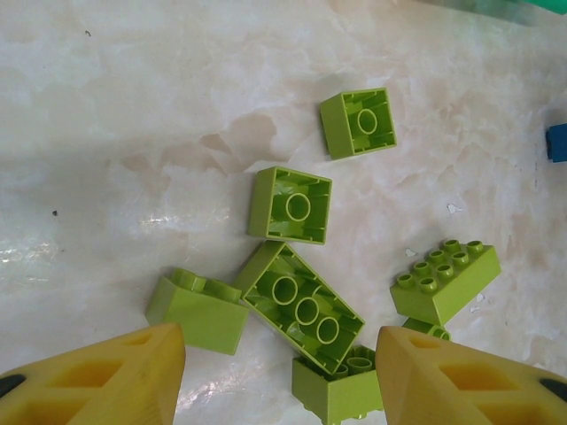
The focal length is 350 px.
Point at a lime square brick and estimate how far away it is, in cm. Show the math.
Pixel: (357, 117)
Endpoints: (323, 129), (391, 115)
Size in pixels = √((391 − 323)² + (129 − 115)²) = 69 px
Real size ≈ 3.7 cm
Distance from the camera = focal length × real size ÷ size in pixels = 350 × 3.7 ÷ 69 = 18.8 cm
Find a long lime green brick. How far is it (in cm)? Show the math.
Pixel: (282, 288)
Endpoints: (250, 260), (349, 348)
Size in pixels = √((349 − 250)² + (348 − 260)²) = 132 px
Real size ≈ 6.6 cm
Distance from the camera = focal length × real size ÷ size in pixels = 350 × 6.6 ÷ 132 = 17.5 cm
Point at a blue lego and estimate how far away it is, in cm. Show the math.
Pixel: (555, 136)
Endpoints: (556, 126), (556, 161)
Size in pixels = 161 − 126 = 35 px
Real size ≈ 3.0 cm
Distance from the camera = focal length × real size ÷ size in pixels = 350 × 3.0 ÷ 35 = 30.0 cm
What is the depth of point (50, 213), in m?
0.134
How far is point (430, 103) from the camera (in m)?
0.236
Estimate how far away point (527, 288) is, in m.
0.289
